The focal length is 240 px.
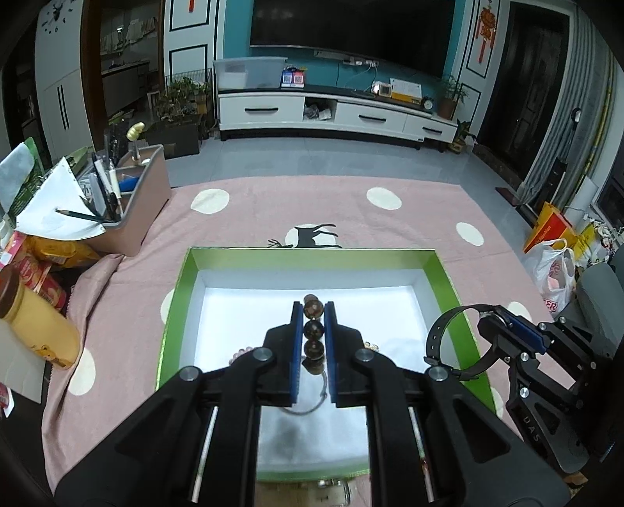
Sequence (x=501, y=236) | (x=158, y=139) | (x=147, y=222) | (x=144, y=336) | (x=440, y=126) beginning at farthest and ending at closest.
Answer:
(x=440, y=126), (x=158, y=139), (x=501, y=236), (x=147, y=222), (x=144, y=336)

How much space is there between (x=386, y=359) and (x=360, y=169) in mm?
1515

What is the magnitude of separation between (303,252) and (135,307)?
22.5 cm

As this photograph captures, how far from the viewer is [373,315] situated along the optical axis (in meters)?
0.271

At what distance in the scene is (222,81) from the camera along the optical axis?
1244 mm

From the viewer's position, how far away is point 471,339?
180mm

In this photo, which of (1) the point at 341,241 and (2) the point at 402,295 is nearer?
(2) the point at 402,295

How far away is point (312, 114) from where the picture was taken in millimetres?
1592

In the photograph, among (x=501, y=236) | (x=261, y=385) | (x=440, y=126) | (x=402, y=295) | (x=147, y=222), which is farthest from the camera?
(x=440, y=126)

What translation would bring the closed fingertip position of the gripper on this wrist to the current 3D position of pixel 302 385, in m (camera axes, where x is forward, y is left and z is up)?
(0.077, 0.009, -0.101)

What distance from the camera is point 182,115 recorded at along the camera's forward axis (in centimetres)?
138.0

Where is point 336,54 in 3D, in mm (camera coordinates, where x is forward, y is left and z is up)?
(1441, -197, 1523)

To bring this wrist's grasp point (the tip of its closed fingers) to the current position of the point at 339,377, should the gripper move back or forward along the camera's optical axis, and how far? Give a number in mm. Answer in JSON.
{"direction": "back", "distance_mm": 59}

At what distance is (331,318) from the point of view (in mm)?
105

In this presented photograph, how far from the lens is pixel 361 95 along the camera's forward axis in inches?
60.53

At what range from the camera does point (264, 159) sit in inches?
55.51

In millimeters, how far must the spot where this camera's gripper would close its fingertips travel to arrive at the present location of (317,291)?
156

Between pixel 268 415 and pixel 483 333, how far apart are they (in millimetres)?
199

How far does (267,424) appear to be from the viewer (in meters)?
0.175

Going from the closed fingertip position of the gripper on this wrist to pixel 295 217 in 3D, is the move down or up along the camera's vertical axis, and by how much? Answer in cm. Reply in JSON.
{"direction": "up", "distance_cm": 8.1}

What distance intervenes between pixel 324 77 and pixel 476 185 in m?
1.553

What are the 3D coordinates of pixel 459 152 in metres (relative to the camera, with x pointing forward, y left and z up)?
(2.064, -1.571, 1.007)

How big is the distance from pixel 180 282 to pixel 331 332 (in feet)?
0.536

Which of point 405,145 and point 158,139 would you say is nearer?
point 158,139

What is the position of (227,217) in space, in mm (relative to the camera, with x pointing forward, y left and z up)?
(364, 134, 47)

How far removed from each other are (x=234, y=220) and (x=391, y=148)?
1.823 meters

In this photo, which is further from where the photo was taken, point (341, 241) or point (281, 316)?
point (341, 241)
